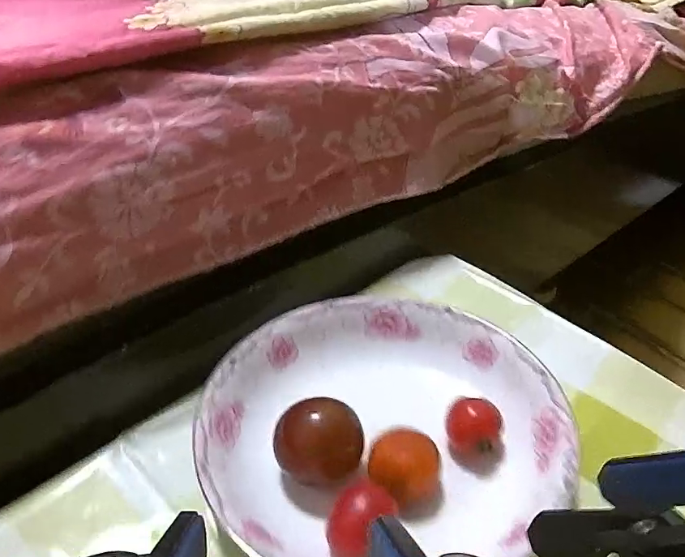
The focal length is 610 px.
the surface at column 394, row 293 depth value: 393 millimeters
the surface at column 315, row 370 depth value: 329 millimeters
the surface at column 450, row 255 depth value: 432 millimeters
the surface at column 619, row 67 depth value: 547 millimeters
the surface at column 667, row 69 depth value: 676 millimeters
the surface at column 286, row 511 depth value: 259 millimeters
